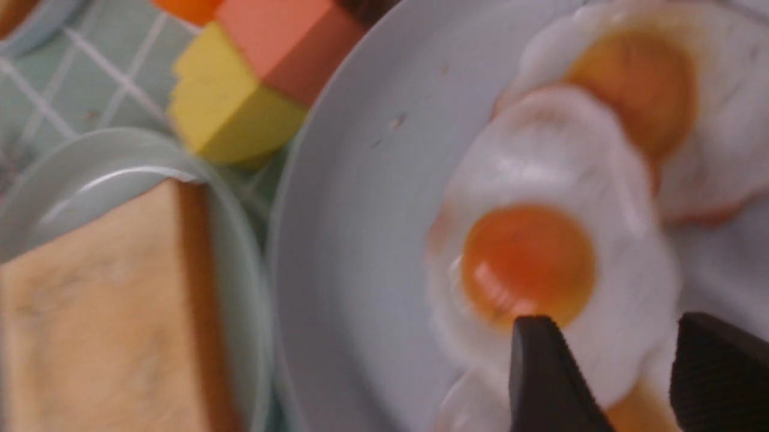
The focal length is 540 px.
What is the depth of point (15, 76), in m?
0.318
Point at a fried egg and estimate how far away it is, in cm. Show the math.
Location: (556, 254)
Opposite edges: (427, 291), (658, 223)
Size in the image = sqrt((658 - 427)^2 + (291 - 223)^2) = 241 px
Real size ≈ 7.0 cm
Depth = focal length * real size / size in the image = 540 * 7.0 / 241 = 15.7 cm
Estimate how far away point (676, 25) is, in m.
0.162
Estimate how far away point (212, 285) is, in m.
0.222
